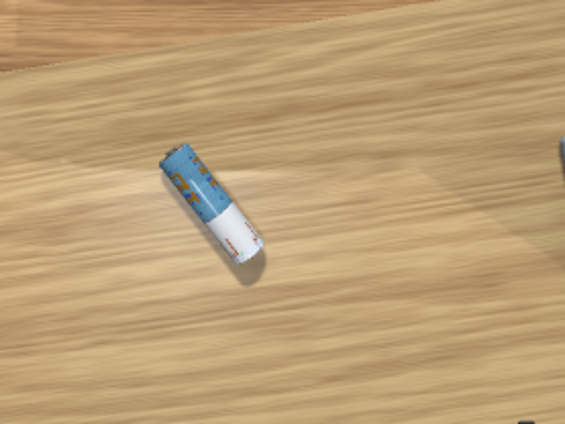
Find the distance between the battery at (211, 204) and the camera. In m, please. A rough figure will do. I'd say 0.33 m.
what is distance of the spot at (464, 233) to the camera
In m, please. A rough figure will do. I'd estimate 0.35 m.
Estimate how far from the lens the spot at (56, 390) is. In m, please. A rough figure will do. The camera is 0.35 m from the spot at (56, 390).
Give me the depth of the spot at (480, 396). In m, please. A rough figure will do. About 0.36 m.
